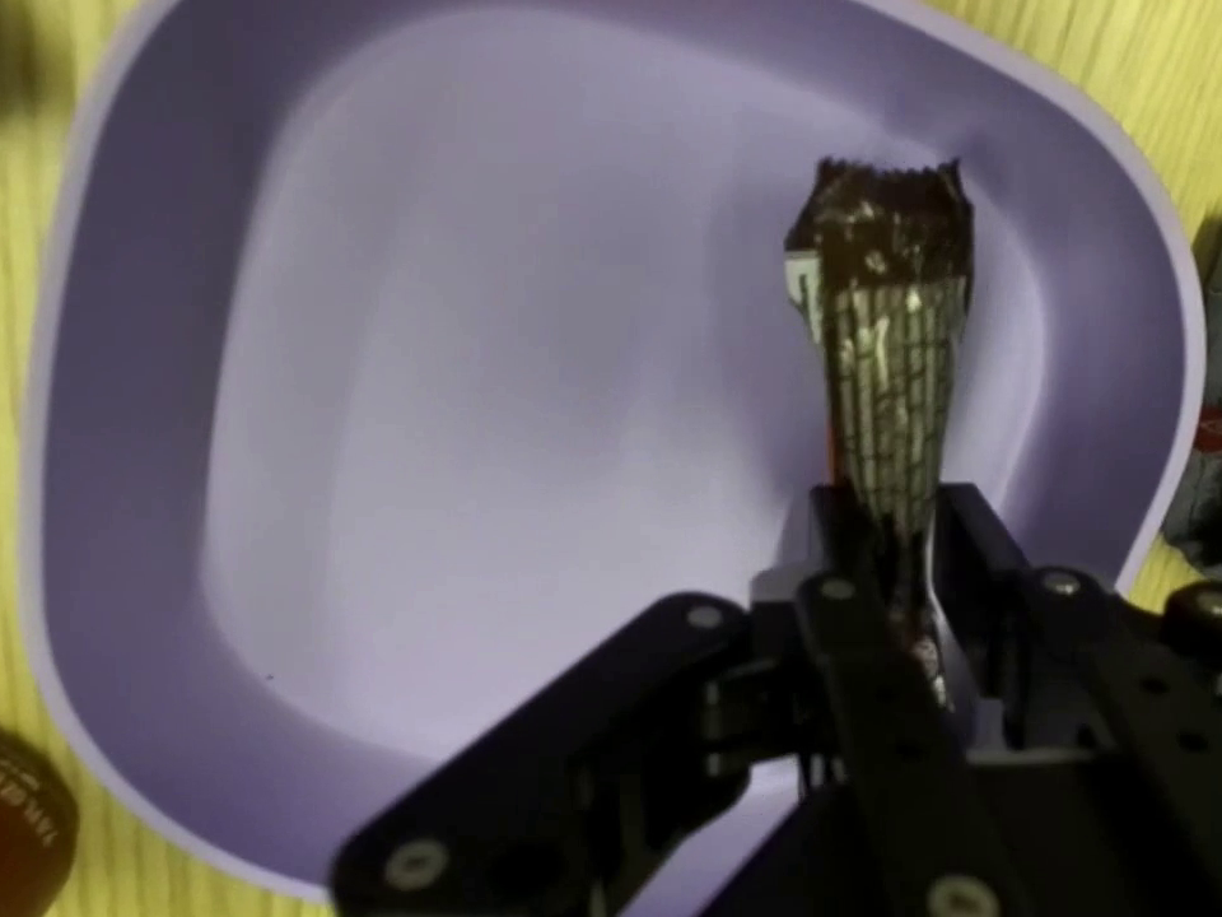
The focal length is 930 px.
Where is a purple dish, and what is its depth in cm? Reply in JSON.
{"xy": [455, 381], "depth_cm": 17.3}
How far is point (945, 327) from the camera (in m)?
0.142
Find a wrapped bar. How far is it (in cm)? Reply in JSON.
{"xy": [889, 330], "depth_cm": 14.1}
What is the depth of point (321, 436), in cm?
17.4
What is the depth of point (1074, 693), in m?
0.103
